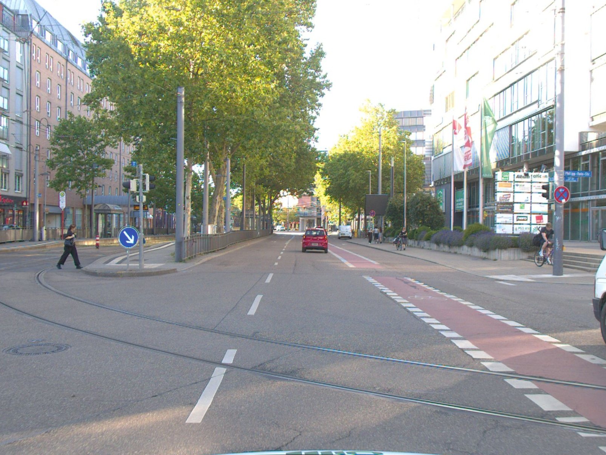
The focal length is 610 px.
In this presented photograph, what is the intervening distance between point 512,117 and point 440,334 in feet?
148

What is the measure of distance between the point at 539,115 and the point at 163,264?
32256 millimetres

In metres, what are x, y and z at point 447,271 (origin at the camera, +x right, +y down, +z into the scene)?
(5.52, 1.61, 23.47)

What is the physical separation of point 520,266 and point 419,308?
14.9 m

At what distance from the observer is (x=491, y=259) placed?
2926 cm

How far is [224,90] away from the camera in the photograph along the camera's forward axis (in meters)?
27.0

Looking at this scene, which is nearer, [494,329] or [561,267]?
[494,329]

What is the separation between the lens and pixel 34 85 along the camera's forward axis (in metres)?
71.2

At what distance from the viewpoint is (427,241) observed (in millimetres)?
45684

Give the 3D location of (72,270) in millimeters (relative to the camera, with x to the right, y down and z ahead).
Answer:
(-7734, 1367, 20471)

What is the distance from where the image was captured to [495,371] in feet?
22.1

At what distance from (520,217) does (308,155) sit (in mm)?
48100

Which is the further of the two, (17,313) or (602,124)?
(602,124)

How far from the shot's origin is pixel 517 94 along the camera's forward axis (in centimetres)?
4916

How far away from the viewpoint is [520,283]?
19.3 meters

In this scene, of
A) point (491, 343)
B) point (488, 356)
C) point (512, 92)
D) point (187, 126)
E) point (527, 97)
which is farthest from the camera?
point (512, 92)

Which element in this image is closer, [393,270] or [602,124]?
[393,270]

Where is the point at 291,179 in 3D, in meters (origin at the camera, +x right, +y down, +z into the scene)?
(-1.48, -5.66, 76.19)

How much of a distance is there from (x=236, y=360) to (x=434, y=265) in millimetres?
20734

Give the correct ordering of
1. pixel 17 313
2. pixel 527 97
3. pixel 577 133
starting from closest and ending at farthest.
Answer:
pixel 17 313 < pixel 577 133 < pixel 527 97

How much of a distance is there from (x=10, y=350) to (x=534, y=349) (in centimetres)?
671

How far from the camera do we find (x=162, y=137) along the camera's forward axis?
1028 inches

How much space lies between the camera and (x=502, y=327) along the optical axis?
9.77 metres
